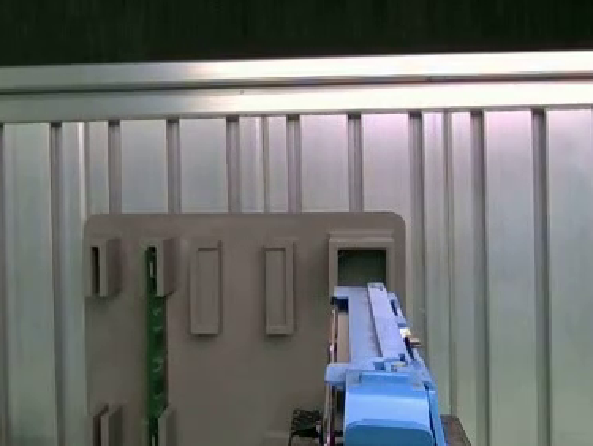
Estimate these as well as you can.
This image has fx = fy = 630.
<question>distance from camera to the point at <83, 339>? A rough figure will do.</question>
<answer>I'd estimate 17 inches.</answer>
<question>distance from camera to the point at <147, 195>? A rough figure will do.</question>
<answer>I'd estimate 16 inches.</answer>
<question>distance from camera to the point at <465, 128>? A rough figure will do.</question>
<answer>I'd estimate 16 inches.</answer>
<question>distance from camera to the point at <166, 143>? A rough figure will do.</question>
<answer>I'd estimate 16 inches.</answer>
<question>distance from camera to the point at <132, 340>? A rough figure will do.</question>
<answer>I'd estimate 16 inches.</answer>
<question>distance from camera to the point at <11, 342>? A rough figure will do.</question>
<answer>I'd estimate 17 inches.</answer>
